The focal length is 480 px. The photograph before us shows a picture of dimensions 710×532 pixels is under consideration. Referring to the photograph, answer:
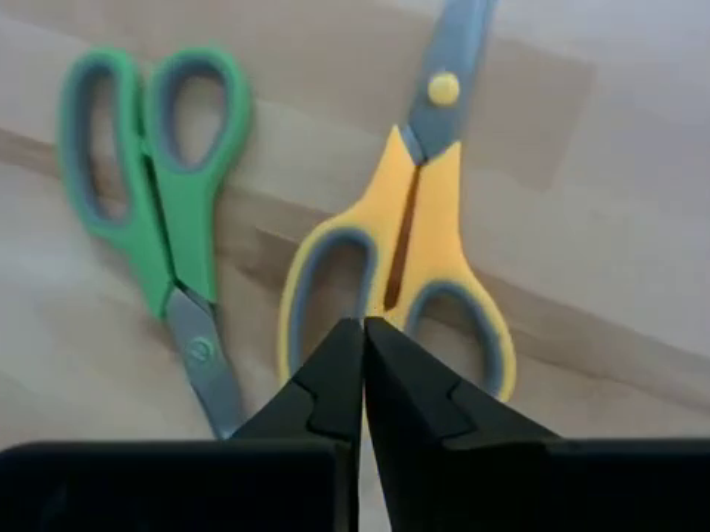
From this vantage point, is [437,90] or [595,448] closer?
[595,448]

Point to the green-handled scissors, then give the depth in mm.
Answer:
(157, 192), 168 mm

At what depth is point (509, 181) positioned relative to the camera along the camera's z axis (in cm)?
15.9

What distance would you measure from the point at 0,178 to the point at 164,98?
0.269ft

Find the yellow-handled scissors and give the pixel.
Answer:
(404, 259)

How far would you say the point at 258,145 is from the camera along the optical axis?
0.171 metres

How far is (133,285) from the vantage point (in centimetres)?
17.5

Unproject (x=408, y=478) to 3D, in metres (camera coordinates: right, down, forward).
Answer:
(0.008, 0.031, 0.071)

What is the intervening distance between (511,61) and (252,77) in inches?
3.51

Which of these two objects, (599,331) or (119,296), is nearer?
(599,331)

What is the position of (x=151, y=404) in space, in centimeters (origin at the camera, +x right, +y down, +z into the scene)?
(-7.5, 5.1, 17.2)

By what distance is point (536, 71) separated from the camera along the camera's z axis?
159 millimetres

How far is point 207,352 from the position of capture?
0.536ft

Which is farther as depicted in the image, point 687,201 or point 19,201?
point 19,201

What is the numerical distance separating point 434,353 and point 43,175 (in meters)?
0.164

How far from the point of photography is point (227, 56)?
0.547 ft

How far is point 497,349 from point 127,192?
0.447ft

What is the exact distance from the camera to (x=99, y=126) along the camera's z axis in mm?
178

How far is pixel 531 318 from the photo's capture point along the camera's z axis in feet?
0.512
